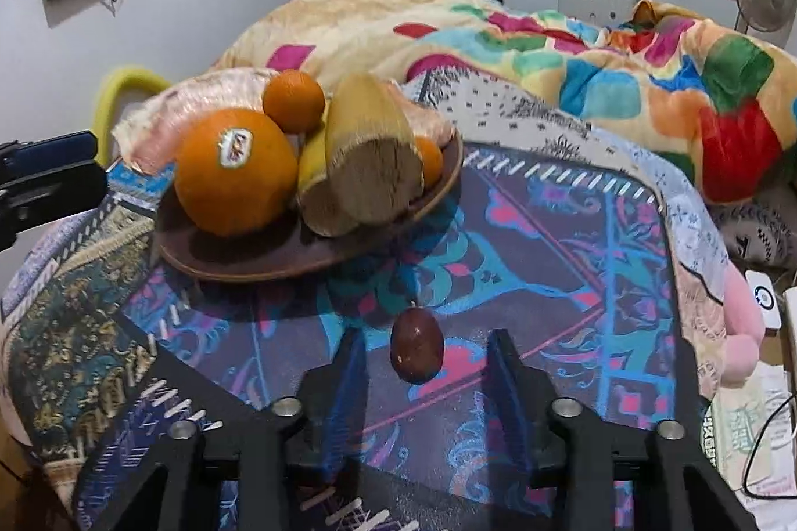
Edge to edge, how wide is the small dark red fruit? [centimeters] 2.0
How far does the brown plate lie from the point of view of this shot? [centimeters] 15.9
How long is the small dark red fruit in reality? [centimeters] 3.0
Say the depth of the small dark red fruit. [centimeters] 12.7
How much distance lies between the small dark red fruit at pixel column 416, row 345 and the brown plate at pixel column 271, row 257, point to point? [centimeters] 8.2
